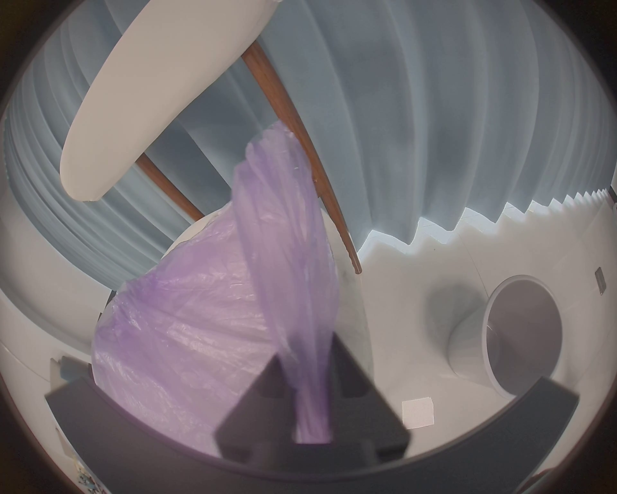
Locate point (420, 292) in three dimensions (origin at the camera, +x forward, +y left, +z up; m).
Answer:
(0.459, -0.359, -0.146)

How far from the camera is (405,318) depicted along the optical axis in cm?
43.2

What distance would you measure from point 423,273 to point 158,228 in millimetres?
938

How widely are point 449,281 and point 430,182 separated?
0.32 m

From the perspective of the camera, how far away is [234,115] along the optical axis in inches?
10.50

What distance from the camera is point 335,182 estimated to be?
382mm

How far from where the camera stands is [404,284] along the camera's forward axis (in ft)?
1.63

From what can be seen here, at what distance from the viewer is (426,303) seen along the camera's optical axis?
1.417ft

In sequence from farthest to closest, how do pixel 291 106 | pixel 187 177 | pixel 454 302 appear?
1. pixel 454 302
2. pixel 187 177
3. pixel 291 106

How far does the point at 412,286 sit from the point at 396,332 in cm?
16.2

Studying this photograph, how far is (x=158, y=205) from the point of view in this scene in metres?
0.41

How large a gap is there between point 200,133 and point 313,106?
0.22 metres

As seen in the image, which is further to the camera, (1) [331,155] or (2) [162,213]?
(2) [162,213]

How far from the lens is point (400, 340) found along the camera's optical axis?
400mm

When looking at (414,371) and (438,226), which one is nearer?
(414,371)

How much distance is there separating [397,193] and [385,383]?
1.668 feet

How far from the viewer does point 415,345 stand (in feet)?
1.23

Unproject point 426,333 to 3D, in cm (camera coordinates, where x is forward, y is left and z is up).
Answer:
(38.2, -33.9, -24.7)

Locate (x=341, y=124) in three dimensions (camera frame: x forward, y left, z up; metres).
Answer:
(0.311, -0.072, 0.269)

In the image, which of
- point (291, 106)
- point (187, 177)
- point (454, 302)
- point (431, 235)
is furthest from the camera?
point (431, 235)

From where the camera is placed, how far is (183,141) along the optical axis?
263mm

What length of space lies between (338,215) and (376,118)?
0.722 ft

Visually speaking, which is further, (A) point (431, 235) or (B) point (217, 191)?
(A) point (431, 235)
